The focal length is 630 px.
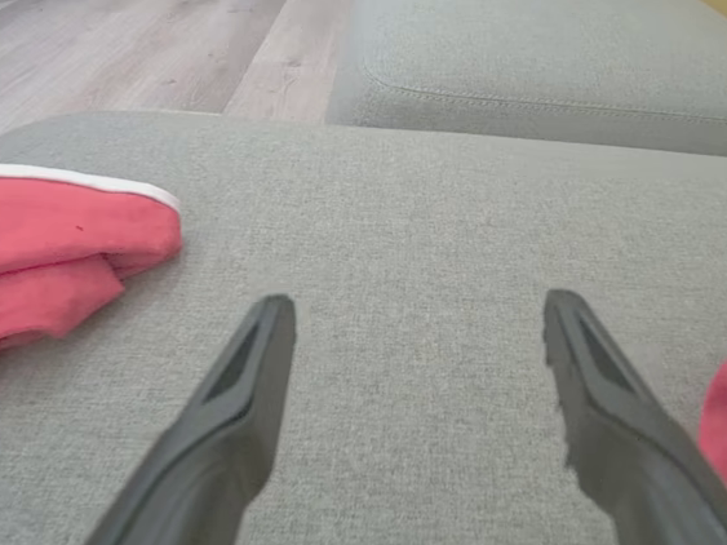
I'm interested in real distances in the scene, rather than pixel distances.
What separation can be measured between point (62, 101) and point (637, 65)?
114.1cm

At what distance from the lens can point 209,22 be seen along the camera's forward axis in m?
1.80

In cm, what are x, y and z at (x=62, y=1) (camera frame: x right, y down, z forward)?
(-87.1, -78.8, 186.0)

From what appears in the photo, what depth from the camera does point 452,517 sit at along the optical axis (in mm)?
199

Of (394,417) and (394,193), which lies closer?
(394,417)

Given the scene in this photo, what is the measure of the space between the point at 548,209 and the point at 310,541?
224mm

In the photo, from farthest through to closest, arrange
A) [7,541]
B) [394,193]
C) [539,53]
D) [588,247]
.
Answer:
[539,53] > [394,193] > [588,247] > [7,541]

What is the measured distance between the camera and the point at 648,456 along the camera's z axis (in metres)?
0.07

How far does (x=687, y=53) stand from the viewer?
66.5 cm

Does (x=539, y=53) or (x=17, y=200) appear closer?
(x=17, y=200)

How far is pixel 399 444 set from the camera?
0.718ft

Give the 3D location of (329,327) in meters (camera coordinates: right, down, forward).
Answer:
(-0.013, 0.023, 0.263)

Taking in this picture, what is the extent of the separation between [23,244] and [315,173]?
0.561 ft

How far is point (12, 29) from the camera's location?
165.0 centimetres

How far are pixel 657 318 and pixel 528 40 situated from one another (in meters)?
0.48

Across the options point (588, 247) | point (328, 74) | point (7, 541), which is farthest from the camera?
point (328, 74)

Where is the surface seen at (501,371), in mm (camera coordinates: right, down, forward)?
(55, 39, 245)

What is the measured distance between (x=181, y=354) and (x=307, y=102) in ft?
3.97

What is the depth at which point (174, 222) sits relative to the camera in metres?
0.30

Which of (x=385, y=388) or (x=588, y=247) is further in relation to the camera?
(x=588, y=247)

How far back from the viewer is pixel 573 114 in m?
0.60

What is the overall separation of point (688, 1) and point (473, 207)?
0.78 meters

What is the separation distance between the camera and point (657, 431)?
74 millimetres
